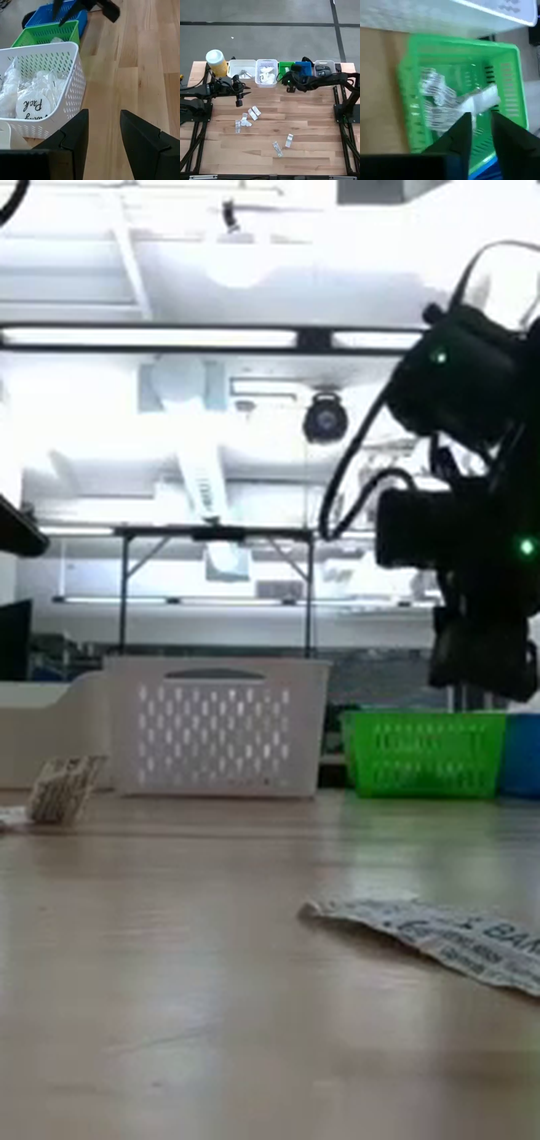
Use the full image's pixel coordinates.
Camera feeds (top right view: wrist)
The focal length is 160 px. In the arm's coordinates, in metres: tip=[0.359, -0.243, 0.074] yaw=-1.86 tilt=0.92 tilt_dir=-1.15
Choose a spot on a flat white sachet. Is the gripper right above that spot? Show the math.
Flat white sachet: at (479, 102)
Going straight down, the gripper lands at: (428, 118)
Error right in the picture ≈ 0.055 m
Error up in the picture ≈ 0.019 m
Picture right, in the arm's axes = (cos(yaw), sin(yaw)) = (cos(-1.86), sin(-1.86)) = (-0.285, -0.958)
Picture up, in the arm's axes = (-sin(yaw), cos(yaw)) = (0.958, -0.285)
Move = error right · picture right + error up · picture up = 0.055 · (-0.285, -0.958) + 0.019 · (0.958, -0.285) = (0.003, -0.058) m
Goal = tip + move = (0.359, -0.243) + (0.003, -0.058) = (0.362, -0.301) m
Length of the move = √(0.003² + (-0.058)²) = 0.058 m
Lined up (within 0.02 m)? 0.058 ≥ 0.02, so no
